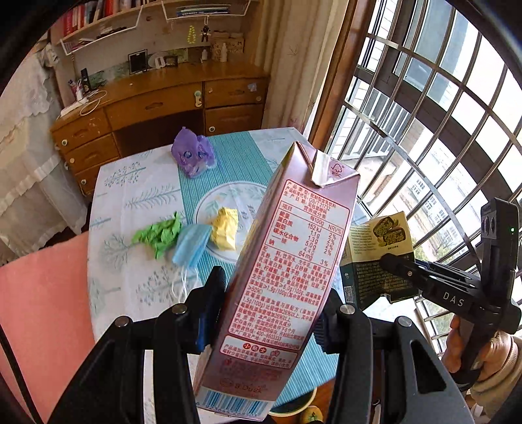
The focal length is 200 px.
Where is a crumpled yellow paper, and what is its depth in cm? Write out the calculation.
Position in the image: (225, 231)
Edges: (222, 250), (226, 207)
Apparent size = √((226 − 222)² + (250 − 207)²) = 43 px
True size ≈ 7.8 cm
Distance from the camera = focal length × true size / apparent size = 200 × 7.8 / 43 = 36.3 cm
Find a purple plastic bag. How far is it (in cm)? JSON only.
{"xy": [193, 153], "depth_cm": 46.3}
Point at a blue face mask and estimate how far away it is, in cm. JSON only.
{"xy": [192, 245], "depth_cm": 33.5}
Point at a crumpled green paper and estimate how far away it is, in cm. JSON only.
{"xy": [160, 233], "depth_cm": 33.0}
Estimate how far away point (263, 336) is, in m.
0.068
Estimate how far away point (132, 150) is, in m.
0.882
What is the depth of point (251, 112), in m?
1.005
